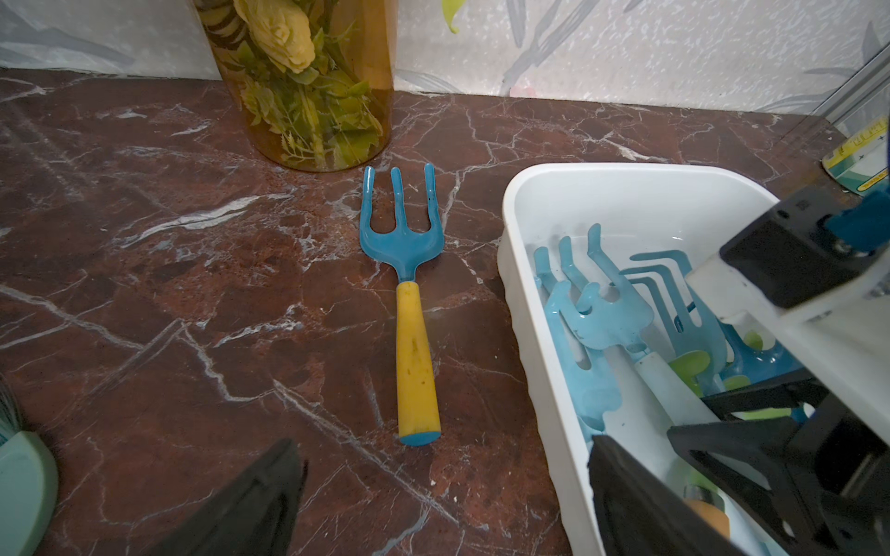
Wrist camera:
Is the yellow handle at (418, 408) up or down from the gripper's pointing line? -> down
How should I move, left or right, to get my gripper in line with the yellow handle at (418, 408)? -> left
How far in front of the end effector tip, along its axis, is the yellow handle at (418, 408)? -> 6.9 cm
